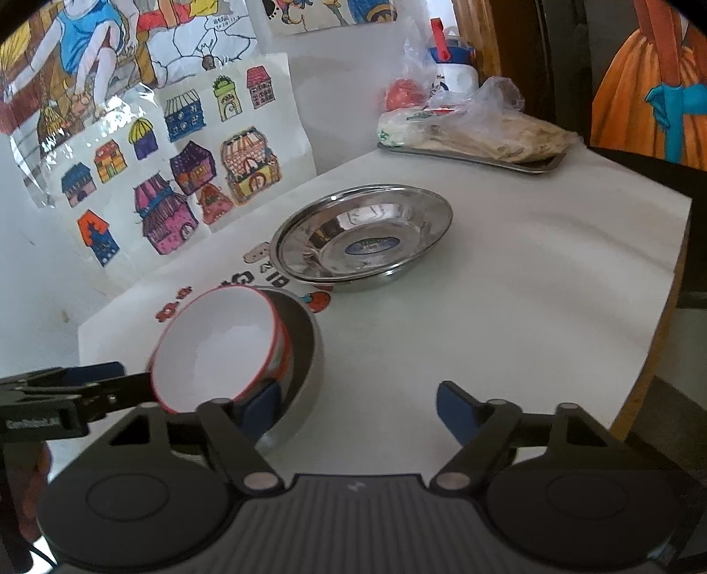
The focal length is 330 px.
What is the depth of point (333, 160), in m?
0.50
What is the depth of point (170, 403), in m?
0.15
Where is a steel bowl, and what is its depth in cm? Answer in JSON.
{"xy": [357, 238], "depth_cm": 31.4}
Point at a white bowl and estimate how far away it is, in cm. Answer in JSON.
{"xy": [232, 323], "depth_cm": 17.1}
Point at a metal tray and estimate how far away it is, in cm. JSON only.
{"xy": [543, 166], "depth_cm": 34.0}
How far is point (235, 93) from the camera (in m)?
0.36
